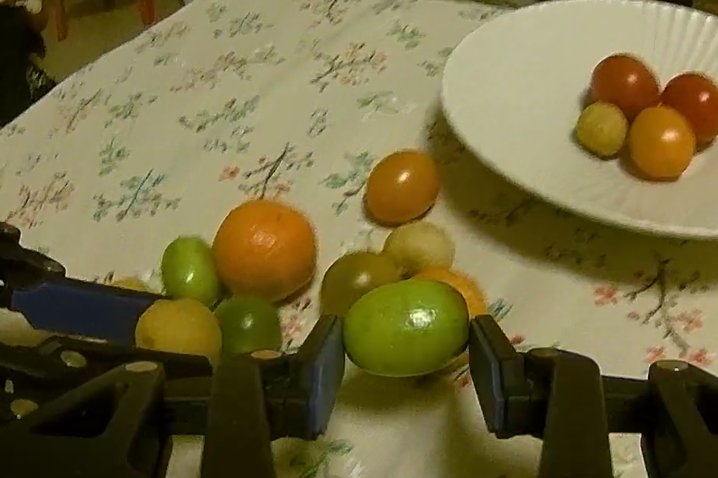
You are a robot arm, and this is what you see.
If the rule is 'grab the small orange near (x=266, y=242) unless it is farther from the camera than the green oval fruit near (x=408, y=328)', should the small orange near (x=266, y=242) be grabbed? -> no
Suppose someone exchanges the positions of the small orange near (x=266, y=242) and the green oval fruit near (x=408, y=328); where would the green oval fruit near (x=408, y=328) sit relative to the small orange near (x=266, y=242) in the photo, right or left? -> left
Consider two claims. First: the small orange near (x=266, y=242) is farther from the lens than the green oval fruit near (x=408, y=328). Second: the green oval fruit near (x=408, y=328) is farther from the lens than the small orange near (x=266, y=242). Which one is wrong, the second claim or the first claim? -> the second claim
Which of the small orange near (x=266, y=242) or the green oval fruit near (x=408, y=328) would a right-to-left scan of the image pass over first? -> the green oval fruit
